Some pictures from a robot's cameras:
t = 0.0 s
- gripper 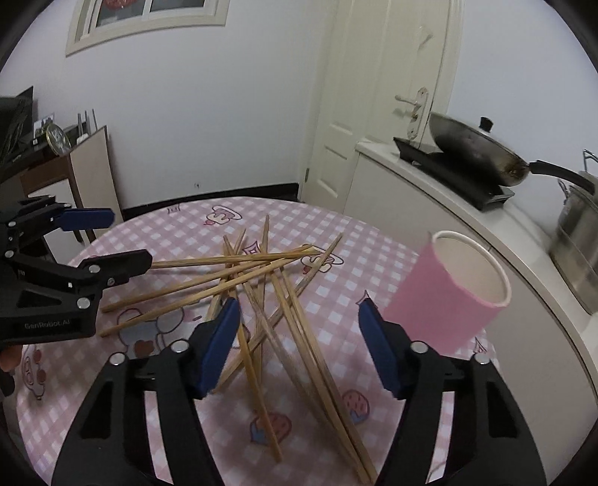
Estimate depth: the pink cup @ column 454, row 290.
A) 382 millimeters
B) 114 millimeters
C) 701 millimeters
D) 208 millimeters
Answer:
B
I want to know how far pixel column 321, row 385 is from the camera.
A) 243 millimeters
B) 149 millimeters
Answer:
B
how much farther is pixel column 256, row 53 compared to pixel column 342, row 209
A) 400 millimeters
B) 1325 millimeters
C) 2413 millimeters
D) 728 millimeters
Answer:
A
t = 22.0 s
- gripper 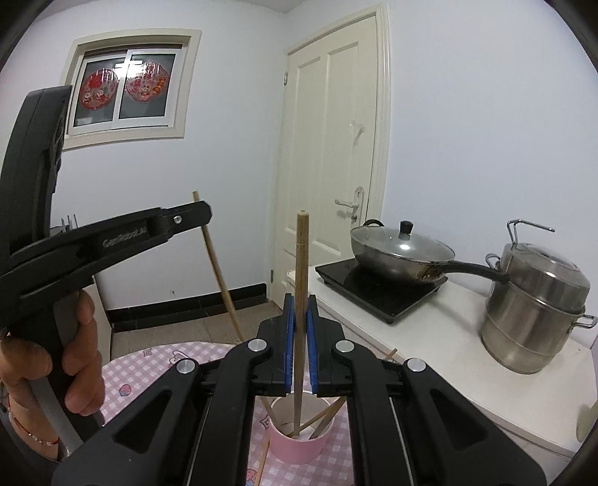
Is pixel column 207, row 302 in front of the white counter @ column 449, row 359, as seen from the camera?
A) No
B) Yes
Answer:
A
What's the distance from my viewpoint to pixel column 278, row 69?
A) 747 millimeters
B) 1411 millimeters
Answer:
B
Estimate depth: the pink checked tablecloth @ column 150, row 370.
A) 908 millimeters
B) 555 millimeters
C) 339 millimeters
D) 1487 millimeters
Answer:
C
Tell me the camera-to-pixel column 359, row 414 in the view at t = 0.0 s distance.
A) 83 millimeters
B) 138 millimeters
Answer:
B
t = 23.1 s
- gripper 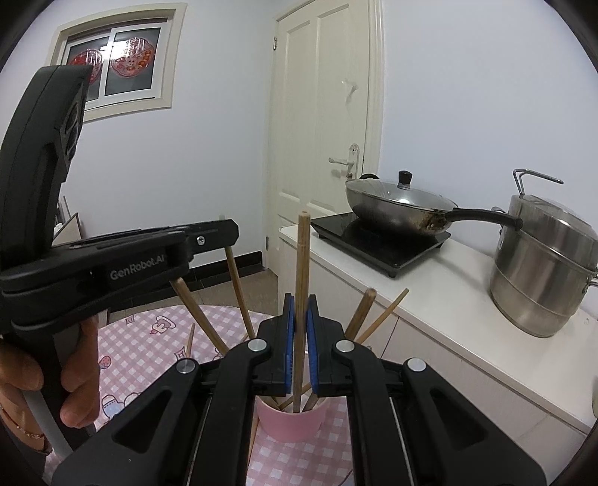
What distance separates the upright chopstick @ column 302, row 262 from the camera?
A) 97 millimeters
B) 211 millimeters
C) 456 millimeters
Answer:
A
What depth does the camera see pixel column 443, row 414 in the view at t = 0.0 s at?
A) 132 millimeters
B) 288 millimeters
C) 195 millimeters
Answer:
A
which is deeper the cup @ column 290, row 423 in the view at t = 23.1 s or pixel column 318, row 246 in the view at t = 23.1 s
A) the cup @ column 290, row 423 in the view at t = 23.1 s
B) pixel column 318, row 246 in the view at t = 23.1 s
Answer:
B
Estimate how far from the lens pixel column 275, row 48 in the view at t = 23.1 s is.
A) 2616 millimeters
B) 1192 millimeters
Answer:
B
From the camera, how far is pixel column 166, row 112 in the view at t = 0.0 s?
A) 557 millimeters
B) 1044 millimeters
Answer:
B
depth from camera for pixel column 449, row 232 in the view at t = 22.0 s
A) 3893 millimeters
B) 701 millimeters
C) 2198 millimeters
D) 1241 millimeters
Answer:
B
